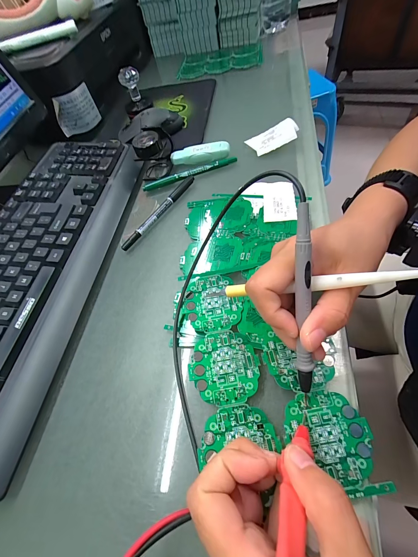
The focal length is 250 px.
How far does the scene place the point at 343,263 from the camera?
17.1 cm

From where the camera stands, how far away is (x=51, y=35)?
43.2cm

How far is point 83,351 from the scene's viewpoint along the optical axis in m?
0.250

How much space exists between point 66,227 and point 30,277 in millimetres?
73

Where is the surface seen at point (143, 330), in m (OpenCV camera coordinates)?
(-0.065, 0.051, 0.251)

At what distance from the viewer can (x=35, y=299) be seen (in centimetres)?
25.5

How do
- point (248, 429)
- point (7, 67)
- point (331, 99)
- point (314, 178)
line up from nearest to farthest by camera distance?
point (248, 429), point (314, 178), point (7, 67), point (331, 99)

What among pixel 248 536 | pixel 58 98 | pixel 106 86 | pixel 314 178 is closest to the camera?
pixel 248 536

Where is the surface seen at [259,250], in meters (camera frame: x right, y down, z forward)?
(0.053, -0.030, 0.268)

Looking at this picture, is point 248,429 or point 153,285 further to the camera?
point 153,285

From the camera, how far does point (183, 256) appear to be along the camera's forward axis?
0.285m

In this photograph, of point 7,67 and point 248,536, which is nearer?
point 248,536

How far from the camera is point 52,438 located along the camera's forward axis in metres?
0.212

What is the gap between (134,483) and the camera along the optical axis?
7.23 inches

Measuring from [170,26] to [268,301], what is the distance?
80.1 cm

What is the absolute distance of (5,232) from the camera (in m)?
0.307

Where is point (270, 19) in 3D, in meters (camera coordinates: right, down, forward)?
(0.142, -0.604, 0.589)

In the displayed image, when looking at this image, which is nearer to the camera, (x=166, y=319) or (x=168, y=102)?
(x=166, y=319)

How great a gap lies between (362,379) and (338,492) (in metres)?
0.357

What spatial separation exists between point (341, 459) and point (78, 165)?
0.453 metres

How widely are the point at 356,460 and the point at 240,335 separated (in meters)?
0.113

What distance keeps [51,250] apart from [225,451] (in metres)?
0.274

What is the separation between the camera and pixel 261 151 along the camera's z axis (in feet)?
1.212
